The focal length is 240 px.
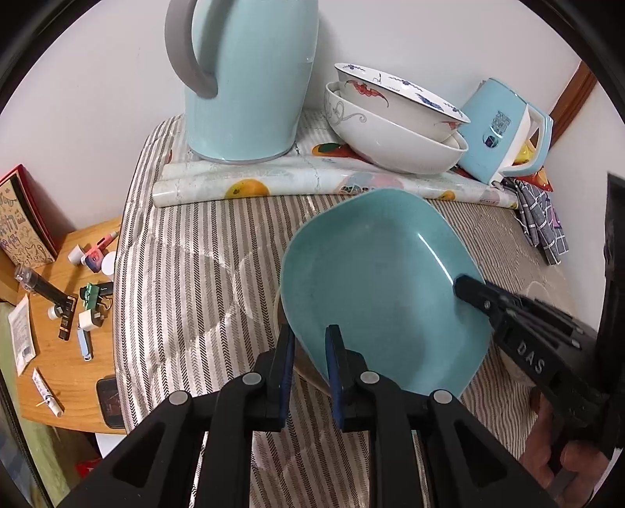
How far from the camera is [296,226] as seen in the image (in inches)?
8.14

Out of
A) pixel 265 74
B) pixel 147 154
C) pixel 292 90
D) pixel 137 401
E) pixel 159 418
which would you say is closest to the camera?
pixel 159 418

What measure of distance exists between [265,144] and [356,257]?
0.489ft

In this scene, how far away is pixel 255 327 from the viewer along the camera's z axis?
16.2cm

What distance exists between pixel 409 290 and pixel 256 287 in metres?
0.111

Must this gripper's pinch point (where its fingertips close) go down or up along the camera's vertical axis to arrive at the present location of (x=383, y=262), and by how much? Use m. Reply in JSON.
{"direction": "up", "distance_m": 0.041}

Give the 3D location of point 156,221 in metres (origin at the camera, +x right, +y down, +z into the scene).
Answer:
(-0.133, -0.044, 0.177)

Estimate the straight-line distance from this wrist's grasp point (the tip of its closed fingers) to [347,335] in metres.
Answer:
0.025

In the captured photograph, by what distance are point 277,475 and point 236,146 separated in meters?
0.276

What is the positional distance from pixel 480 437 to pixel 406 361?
0.099 meters

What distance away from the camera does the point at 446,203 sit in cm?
28.4

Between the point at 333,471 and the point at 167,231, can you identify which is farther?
the point at 167,231

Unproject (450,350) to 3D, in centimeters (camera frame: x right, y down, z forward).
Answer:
(10.0, 5.5, 14.1)

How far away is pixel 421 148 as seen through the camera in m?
0.196

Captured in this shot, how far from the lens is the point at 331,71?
0.258 meters

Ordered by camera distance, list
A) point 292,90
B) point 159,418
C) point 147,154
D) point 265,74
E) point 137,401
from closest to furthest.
point 159,418 → point 137,401 → point 265,74 → point 292,90 → point 147,154

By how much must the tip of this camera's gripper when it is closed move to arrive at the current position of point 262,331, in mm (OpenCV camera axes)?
(-32, 7, 32)

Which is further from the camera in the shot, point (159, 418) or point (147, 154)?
point (147, 154)

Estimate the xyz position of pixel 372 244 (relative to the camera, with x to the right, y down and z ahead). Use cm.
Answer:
(4.4, -1.8, 16.0)

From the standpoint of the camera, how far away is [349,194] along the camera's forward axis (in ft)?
0.748

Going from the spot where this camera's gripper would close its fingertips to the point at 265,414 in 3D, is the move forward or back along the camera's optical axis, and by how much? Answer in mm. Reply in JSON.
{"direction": "back", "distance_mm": 66}

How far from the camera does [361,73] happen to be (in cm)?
25.3

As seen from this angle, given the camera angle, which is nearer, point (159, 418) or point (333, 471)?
point (159, 418)

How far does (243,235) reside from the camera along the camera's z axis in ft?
0.625

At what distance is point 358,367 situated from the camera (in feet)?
0.272

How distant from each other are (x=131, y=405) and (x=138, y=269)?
0.345 feet

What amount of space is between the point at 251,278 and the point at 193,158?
0.152 m
